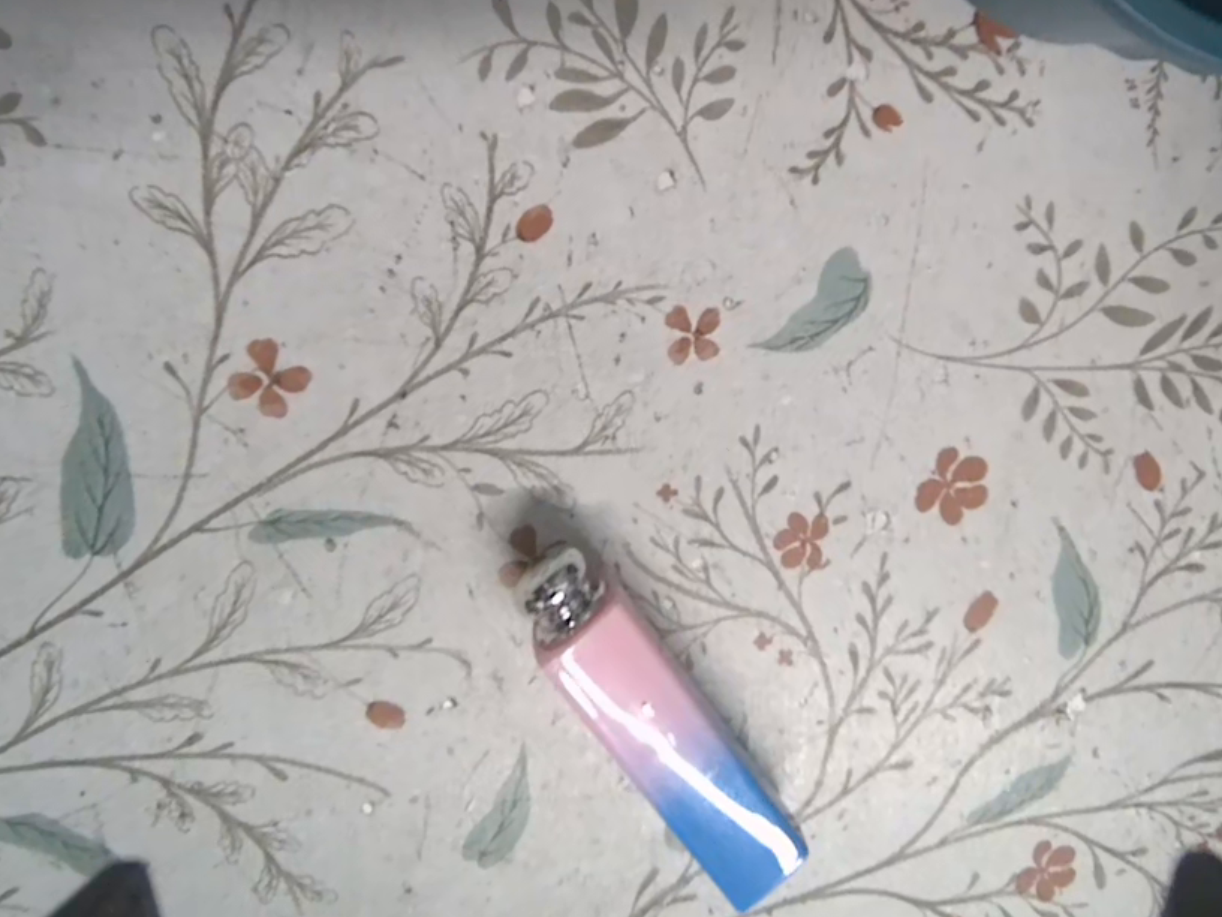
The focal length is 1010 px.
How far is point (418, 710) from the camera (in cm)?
20.9
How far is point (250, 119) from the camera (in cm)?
18.6
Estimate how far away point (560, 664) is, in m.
0.191
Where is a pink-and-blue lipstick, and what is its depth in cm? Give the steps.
Location: (628, 689)
Endpoints: (533, 569), (780, 880)
Span in pixels = √((780 − 533)² + (880 − 569)²) = 397 px
Physical span ≈ 8.0 cm
Depth = focal length × physical span ÷ span in pixels = 1010 × 8.0 ÷ 397 = 20.4 cm
